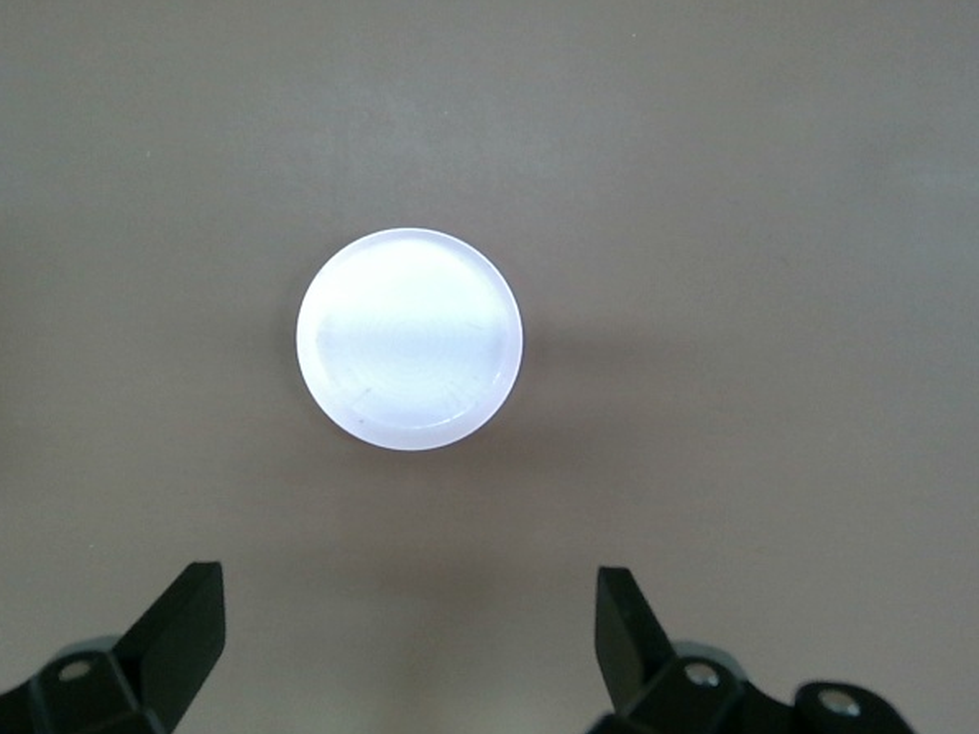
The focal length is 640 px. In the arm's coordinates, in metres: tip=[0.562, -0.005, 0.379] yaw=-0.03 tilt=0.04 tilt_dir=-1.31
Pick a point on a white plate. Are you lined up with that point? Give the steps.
White plate: pixel (409, 337)
Where the gripper would land: (434, 351)
Error right in the image: about -0.020 m
Error up in the image: about 0.012 m
Image right, in the arm's axes = (cos(yaw), sin(yaw)) = (cos(-0.03), sin(-0.03)) = (1.000, -0.030)
Image up, in the arm's axes = (-sin(yaw), cos(yaw)) = (0.030, 1.000)
Move = error right * image right + error up * image up = -0.020 * (1.000, -0.030) + 0.012 * (0.030, 1.000) = (-0.020, 0.013) m
New position = tip + move = (0.562, -0.005) + (-0.020, 0.013) = (0.542, 0.008) m
Length of the move = sqrt((-0.020)^2 + 0.013^2) = 0.024 m
Lined up (within 0.02 m)? 0.024 >= 0.02, so no
